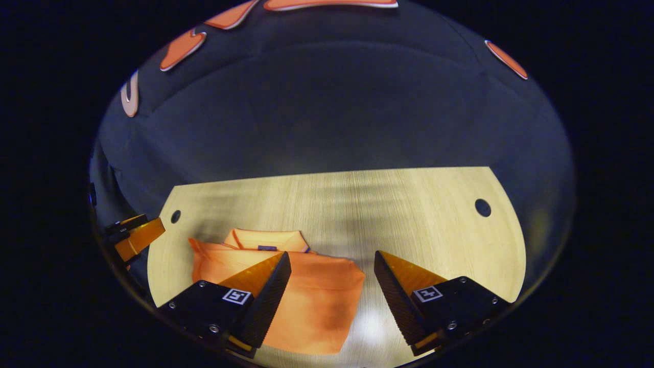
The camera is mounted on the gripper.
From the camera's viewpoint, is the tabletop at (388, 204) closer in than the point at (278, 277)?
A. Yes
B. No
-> B
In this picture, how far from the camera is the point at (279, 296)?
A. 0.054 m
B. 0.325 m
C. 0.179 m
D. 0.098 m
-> D
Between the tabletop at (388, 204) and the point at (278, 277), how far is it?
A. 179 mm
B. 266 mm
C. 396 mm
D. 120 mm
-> B
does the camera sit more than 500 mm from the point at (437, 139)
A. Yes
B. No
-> B
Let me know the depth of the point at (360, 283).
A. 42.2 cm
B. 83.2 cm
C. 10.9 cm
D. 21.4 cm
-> D
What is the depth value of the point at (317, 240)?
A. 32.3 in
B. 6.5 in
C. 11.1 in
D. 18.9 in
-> C
